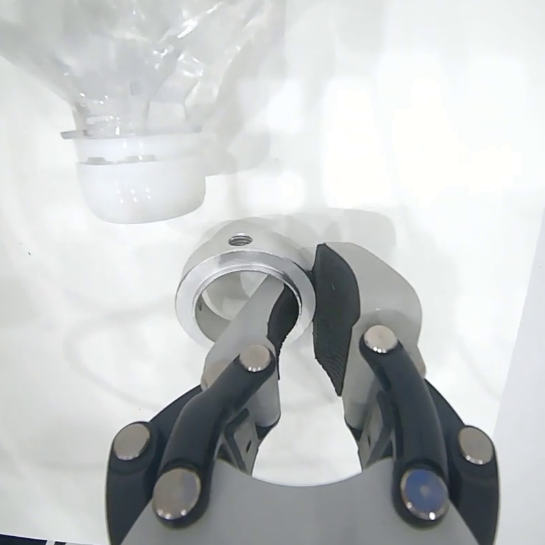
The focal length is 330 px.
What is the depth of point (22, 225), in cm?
12.4
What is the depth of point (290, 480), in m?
0.192
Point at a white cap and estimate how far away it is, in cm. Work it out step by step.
Pixel: (131, 179)
Edge pixels: (134, 223), (135, 136)
Size in pixels = sqrt((135 - 134)^2 + (223 - 136)^2) = 87 px
True size ≈ 1.9 cm
Distance from the camera = focal length * true size / size in pixels = 330 * 1.9 / 87 = 7.2 cm
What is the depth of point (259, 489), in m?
0.057
